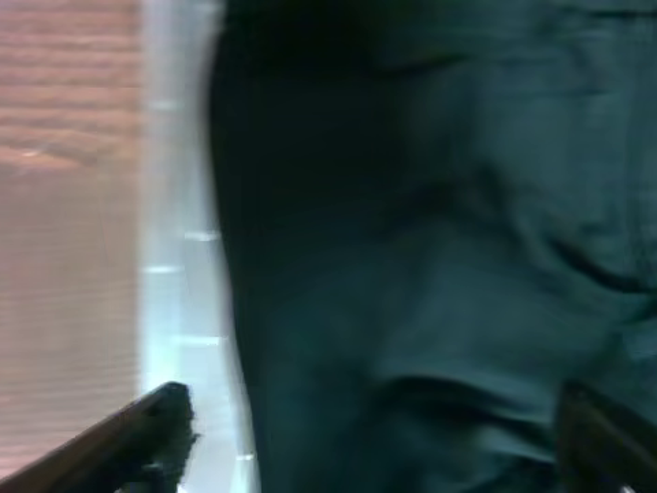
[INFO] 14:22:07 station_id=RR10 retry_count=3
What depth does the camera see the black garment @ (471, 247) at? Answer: 26.2 cm
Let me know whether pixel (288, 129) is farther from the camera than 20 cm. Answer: Yes
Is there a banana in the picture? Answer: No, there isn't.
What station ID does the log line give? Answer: The log line gives the station ID as RR10.
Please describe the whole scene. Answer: A dark, wrinkled piece of fabric fills most of the right side of a blurry close-up view. To its left is a pale strip with lighter lines across it, and beyond that a brownish-pink surface. Dark gripper tips poke in at the two bottom corners.
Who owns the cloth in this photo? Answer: The photo can't show that.
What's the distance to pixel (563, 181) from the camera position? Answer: 25.3 cm
